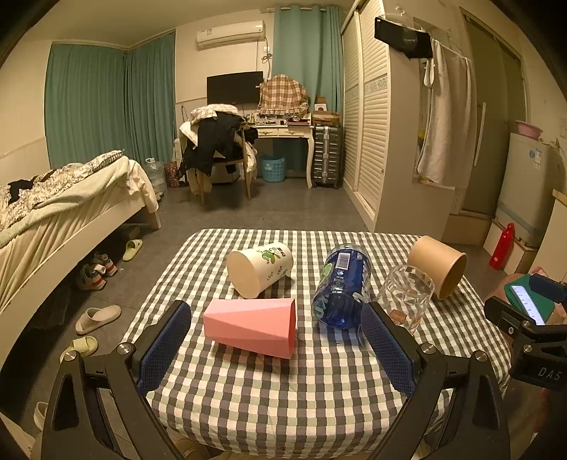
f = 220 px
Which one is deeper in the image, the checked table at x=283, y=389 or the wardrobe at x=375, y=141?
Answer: the wardrobe
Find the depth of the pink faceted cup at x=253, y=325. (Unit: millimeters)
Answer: 204 millimeters
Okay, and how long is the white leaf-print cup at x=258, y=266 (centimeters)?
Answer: 9.9 centimeters
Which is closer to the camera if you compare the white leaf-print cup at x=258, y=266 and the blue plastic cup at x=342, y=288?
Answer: the blue plastic cup
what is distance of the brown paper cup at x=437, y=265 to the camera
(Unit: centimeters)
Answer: 26.4 centimeters
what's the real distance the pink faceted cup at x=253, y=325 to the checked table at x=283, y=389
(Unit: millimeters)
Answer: 78 millimeters
